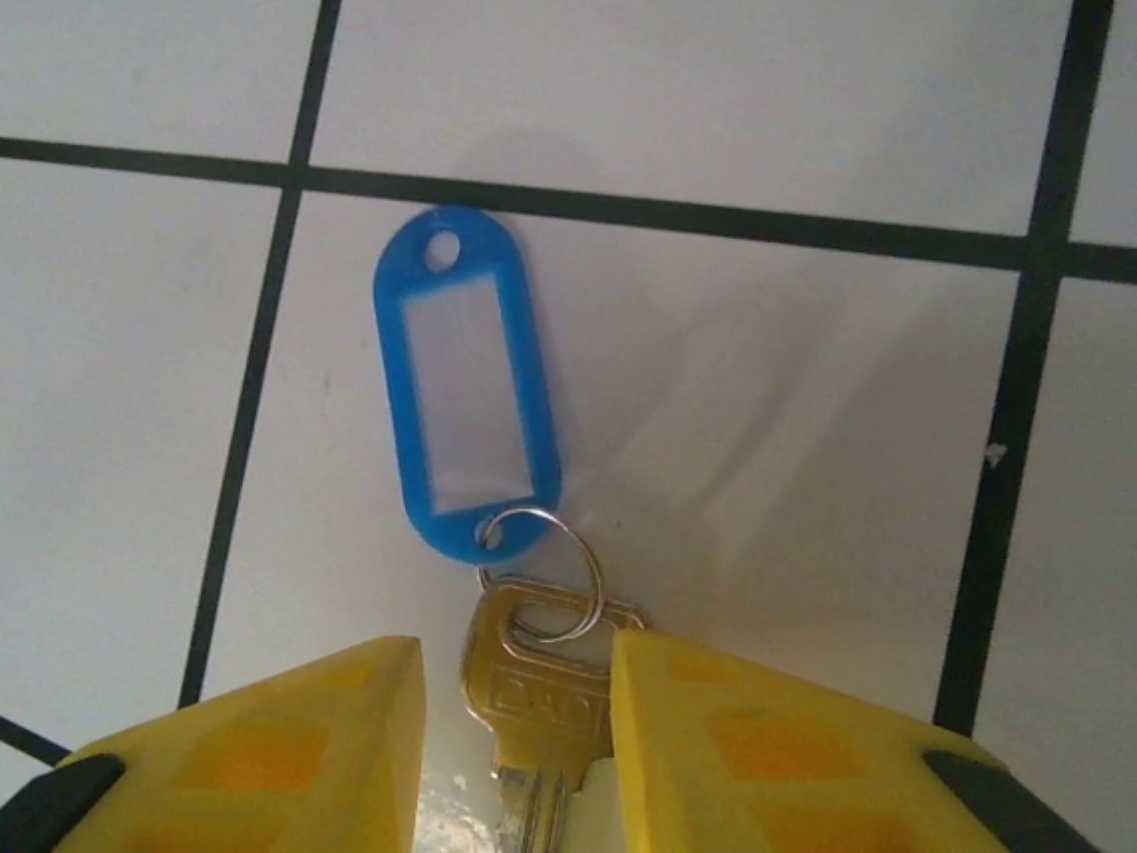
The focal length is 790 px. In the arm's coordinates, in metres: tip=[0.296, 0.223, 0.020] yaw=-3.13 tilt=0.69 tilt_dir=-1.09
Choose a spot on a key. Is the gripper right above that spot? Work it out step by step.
Key: pixel (543, 702)
Going straight down, the gripper lands at: (541, 659)
Offset right in the picture ≈ 0.000 m
Offset up in the picture ≈ -0.006 m
Picture right, in the arm's axes = (cos(yaw), sin(yaw)) = (cos(-3.13), sin(-3.13)) = (-1.000, -0.012)
Picture up, in the arm's axes = (-sin(yaw), cos(yaw)) = (0.012, -1.000)
Move = offset right · picture right + offset up · picture up = 0.000 · (-1.000, -0.012) + (-0.006) · (0.012, -1.000) = (0.000, 0.006) m
Goal = tip + move = (0.296, 0.223) + (0.000, 0.006) = (0.296, 0.229) m
Length of the move = √(0.000² + 0.006²) = 0.006 m
Lined up (within 0.02 m)? 0.006 < 0.02, so yes
